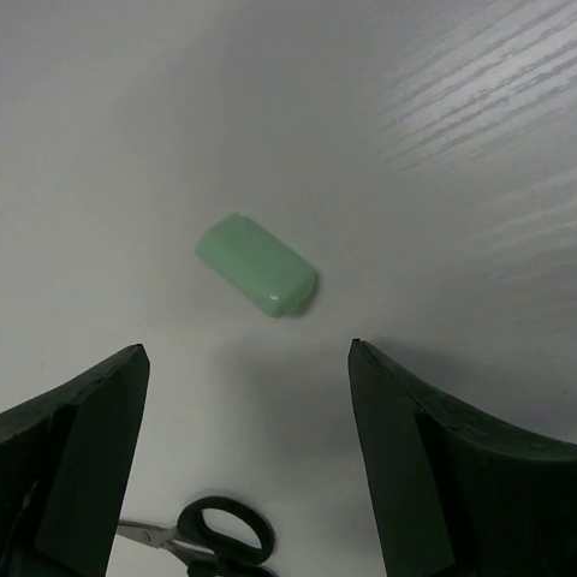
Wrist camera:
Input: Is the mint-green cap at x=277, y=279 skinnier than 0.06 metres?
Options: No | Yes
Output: Yes
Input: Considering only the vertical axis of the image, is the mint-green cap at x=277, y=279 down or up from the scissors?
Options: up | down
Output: up
